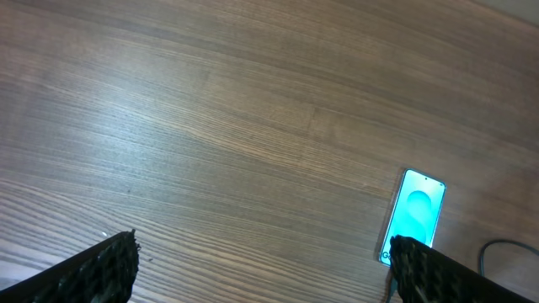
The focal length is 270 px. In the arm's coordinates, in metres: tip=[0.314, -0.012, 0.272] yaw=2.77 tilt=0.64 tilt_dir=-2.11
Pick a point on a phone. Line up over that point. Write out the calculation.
Phone: pixel (422, 190)
Where the gripper would land: (242, 211)
Offset right in the picture: about 0.271 m
Offset up in the picture: about 0.032 m
Picture right, in the arm's axes = (cos(yaw), sin(yaw)) = (cos(2.77), sin(2.77)) = (-0.932, 0.363)
Picture up, in the arm's axes = (-sin(yaw), cos(yaw)) = (-0.363, -0.932)
Move = offset right * picture right + offset up * picture up = 0.271 * (-0.932, 0.363) + 0.032 * (-0.363, -0.932) = (-0.264, 0.069) m
Target = tip + move = (0.314, -0.012) + (-0.264, 0.069) = (0.050, 0.057) m
Distance to move = sqrt((-0.264)^2 + 0.069^2) = 0.273 m
Lined up before moving (within 0.02 m)? 0.273 >= 0.02, so no
